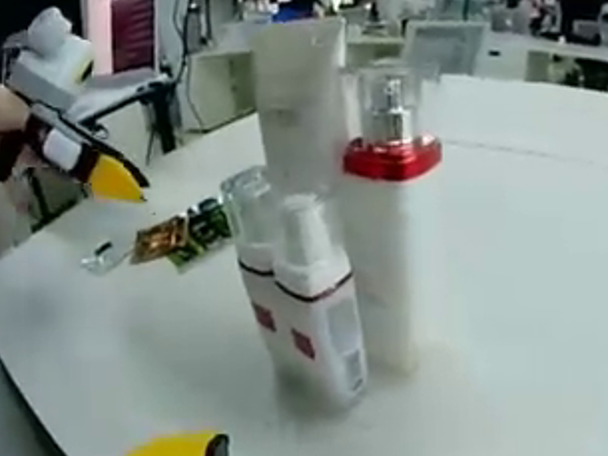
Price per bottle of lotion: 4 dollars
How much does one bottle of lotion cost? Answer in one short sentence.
One bottle of lotion costs 4 dollars.

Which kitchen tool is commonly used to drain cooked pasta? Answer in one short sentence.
A colander is commonly used to drain cooked pasta.

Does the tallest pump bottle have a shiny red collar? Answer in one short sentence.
Yes, it has a shiny red collar.

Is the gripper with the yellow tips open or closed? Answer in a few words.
It is open.

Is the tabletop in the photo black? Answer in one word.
No

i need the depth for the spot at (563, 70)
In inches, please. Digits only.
113.9

